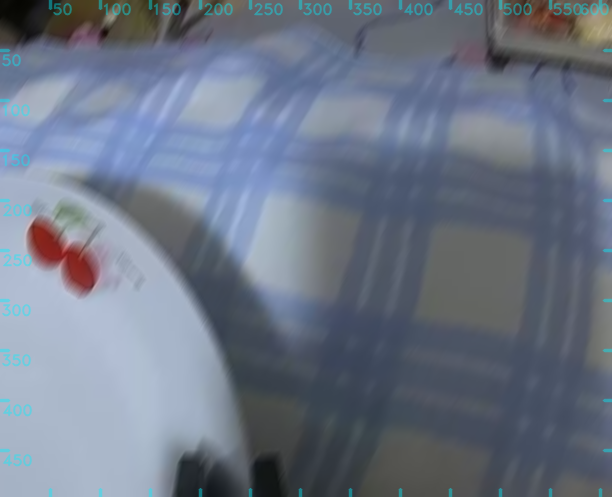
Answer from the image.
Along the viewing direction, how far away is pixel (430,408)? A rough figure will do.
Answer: 0.13 metres
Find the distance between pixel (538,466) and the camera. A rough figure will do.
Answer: 0.12 metres
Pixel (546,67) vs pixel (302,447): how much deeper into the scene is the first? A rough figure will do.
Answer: 0.50 metres
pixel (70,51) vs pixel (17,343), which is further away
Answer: pixel (70,51)
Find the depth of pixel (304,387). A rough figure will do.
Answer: 0.14 metres
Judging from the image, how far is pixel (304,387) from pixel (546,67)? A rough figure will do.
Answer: 0.65 metres
